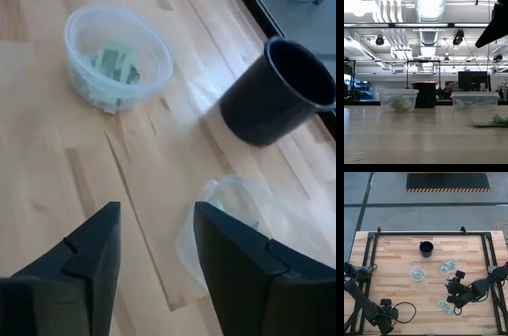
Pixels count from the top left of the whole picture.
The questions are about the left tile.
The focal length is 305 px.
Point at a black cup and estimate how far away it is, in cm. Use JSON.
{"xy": [277, 90], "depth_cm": 30.3}
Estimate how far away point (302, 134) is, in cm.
42.2
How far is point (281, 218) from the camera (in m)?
0.33
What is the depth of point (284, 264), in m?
0.06
